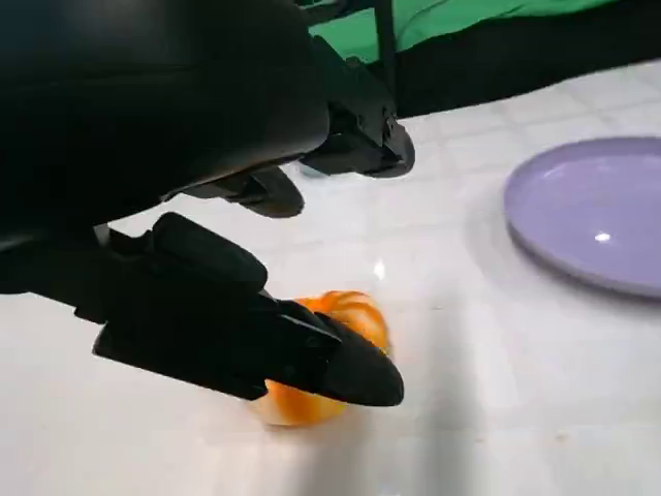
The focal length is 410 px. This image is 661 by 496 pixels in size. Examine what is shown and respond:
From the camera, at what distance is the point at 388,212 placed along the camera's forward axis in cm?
40.5

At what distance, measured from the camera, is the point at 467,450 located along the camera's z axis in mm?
218

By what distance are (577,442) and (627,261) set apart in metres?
0.146

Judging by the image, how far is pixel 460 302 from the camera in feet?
0.978

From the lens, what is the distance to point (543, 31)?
53.6 centimetres

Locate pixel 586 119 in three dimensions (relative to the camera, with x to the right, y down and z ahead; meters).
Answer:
(0.291, -0.152, 0.467)

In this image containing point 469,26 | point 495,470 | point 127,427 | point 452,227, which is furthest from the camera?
point 469,26

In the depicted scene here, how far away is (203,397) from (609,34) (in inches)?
25.57

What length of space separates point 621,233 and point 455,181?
159 millimetres

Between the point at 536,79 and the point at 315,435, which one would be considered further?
the point at 536,79

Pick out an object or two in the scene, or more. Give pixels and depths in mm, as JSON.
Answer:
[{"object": "lilac plate", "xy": [589, 212], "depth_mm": 334}]

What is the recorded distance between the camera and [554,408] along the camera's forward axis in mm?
225

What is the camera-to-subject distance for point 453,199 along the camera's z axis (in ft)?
1.309

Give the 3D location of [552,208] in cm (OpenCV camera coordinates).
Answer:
(18.4, -3.5, 34.4)

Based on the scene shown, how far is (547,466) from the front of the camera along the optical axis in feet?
0.668

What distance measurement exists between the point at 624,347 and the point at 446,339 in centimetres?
10.4

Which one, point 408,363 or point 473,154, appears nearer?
point 408,363

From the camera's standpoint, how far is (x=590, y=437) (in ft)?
0.687
